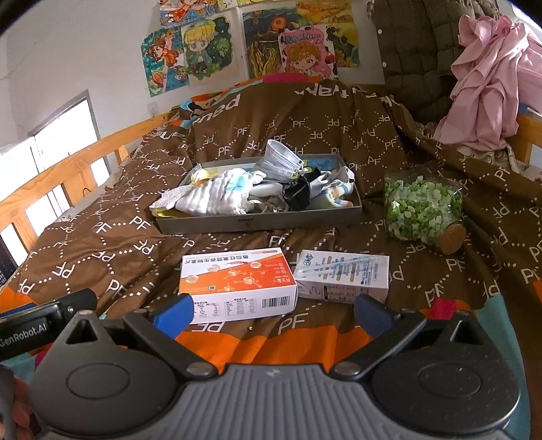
* **viewer distance to the surface at (331, 181):** 16 inches
* **orange-and-white cardboard box in frame:** Yes
* **greater camera distance (the brown PF-patterned bedspread at (101, 244), the surface at (295, 348)):** The brown PF-patterned bedspread at (101, 244)
* **pixel of the olive quilted jacket:** (410, 61)
